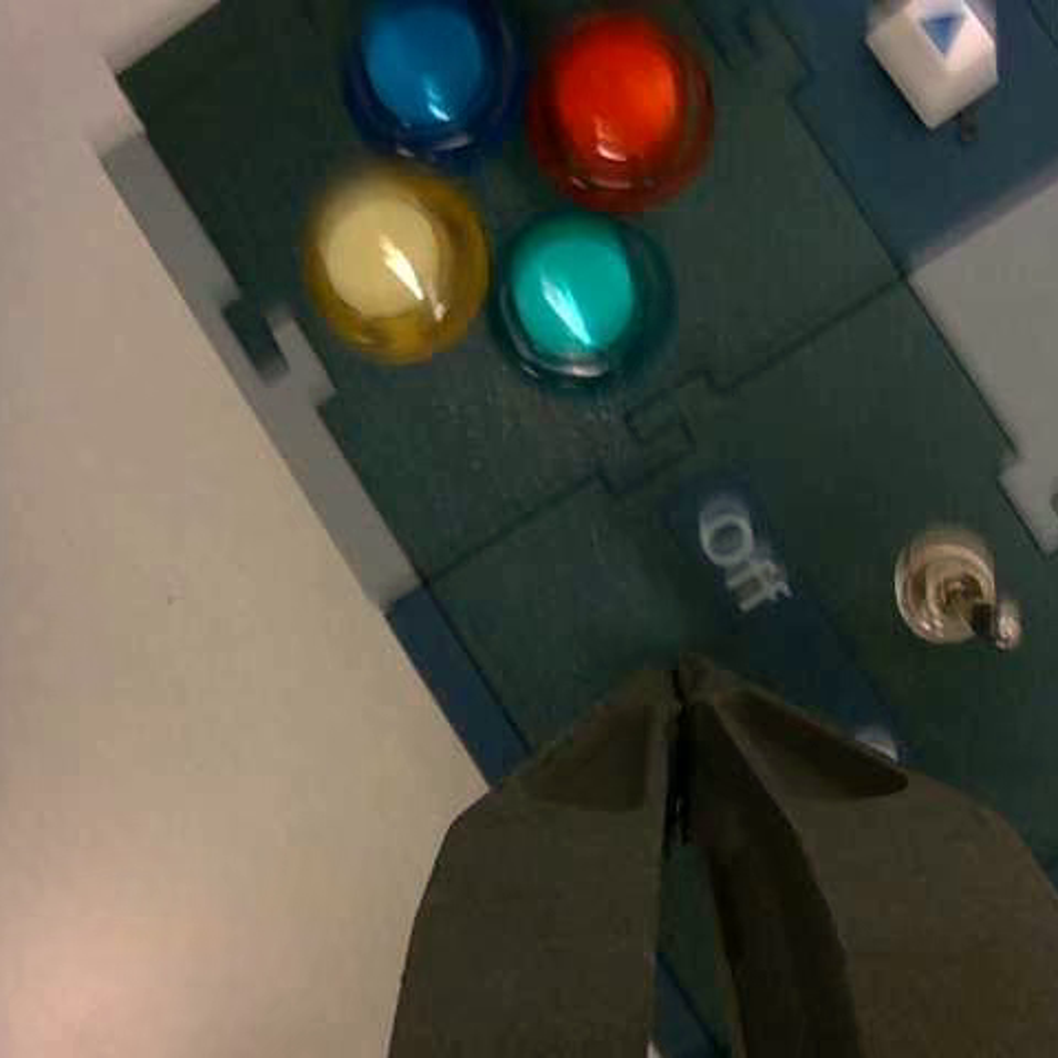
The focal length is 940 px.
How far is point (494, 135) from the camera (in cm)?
16.1
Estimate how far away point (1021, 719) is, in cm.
16.0
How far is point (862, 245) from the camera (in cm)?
15.9
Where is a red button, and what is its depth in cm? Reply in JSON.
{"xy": [622, 89], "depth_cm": 15.3}
